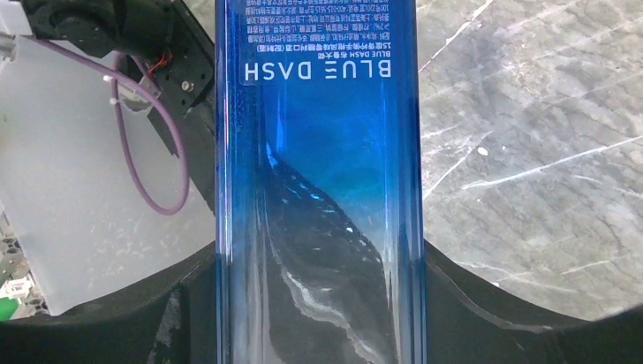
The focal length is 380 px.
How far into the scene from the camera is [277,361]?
0.10 metres

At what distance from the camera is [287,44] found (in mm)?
109

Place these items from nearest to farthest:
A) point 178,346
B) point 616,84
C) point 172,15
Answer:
point 178,346, point 616,84, point 172,15

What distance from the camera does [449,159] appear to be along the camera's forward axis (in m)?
0.30

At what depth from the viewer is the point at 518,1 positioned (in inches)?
10.91

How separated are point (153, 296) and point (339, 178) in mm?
54

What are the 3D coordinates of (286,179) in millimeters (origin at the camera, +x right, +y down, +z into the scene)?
(-10, -1, 107)

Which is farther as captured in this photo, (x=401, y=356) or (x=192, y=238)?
(x=192, y=238)

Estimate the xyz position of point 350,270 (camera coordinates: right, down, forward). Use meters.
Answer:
(0.008, 0.024, 0.105)

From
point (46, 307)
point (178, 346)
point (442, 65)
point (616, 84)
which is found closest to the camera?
point (178, 346)

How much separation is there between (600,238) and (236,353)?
264mm

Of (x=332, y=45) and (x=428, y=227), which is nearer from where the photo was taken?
(x=332, y=45)

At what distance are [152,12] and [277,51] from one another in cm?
37.8

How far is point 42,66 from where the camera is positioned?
59.4cm

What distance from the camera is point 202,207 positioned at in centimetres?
43.8

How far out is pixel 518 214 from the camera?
281 mm

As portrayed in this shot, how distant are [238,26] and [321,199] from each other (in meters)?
0.05

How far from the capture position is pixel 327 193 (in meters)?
0.11

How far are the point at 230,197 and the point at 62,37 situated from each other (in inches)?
13.80

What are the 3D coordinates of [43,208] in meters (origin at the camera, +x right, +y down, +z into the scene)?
(-0.430, 0.041, 0.608)

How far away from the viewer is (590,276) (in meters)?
0.26

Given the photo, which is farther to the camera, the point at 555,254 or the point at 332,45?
the point at 555,254

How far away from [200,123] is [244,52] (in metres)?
0.34
